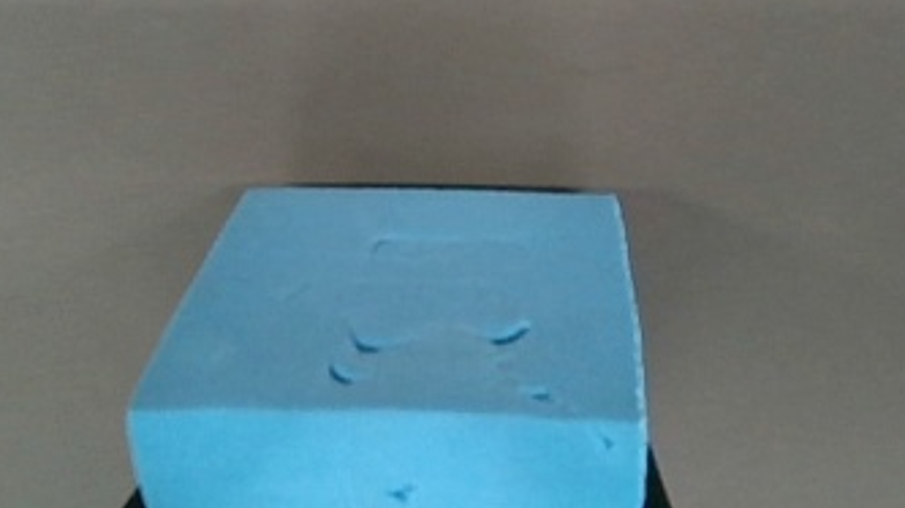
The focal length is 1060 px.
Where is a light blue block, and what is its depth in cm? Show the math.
Pixel: (389, 416)
Endpoints: (139, 480), (642, 480)
Apparent size = 642 - 139 = 503 px
Real size: about 5.9 cm
Depth = focal length * real size / apparent size = 1060 * 5.9 / 503 = 12.4 cm
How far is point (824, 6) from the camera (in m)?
0.172
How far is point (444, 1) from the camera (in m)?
0.173
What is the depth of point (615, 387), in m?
0.123
